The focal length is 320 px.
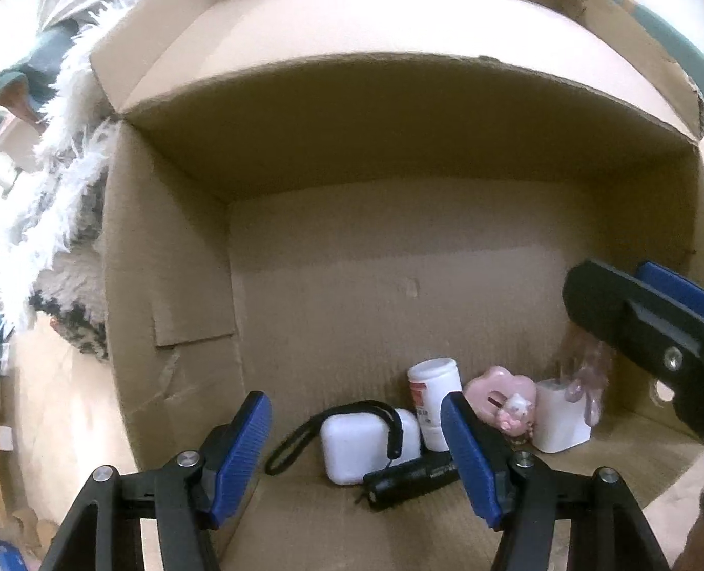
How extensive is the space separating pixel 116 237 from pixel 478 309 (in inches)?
7.01

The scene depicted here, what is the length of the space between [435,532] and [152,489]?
116 mm

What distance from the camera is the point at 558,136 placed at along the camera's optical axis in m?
0.116

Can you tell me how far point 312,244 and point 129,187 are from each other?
0.107m

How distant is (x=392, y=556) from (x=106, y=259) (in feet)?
0.494

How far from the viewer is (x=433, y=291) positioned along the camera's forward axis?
175 mm

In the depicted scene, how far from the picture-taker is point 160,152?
0.102 m

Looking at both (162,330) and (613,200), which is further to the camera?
(613,200)

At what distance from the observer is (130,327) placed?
8.2 cm

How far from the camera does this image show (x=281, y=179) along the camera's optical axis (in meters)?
0.159

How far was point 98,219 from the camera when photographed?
13.0 cm

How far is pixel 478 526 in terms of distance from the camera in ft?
0.336

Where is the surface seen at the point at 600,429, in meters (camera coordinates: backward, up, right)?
(-0.151, -0.096, 0.173)

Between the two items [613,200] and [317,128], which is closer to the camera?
[317,128]

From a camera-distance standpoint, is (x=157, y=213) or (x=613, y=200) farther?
(x=613, y=200)

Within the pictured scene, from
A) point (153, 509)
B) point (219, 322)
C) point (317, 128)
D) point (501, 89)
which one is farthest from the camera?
point (219, 322)

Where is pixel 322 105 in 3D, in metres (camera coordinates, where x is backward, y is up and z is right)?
(-0.098, 0.064, -0.011)

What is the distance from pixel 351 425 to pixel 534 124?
0.172 m

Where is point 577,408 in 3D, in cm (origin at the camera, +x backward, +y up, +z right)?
(-14.3, -7.0, 13.6)

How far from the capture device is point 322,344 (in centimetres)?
17.3

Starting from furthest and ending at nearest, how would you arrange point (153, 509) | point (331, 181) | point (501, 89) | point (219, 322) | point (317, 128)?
1. point (331, 181)
2. point (219, 322)
3. point (317, 128)
4. point (501, 89)
5. point (153, 509)

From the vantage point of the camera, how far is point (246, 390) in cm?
17.1

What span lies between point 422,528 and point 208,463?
0.338 feet
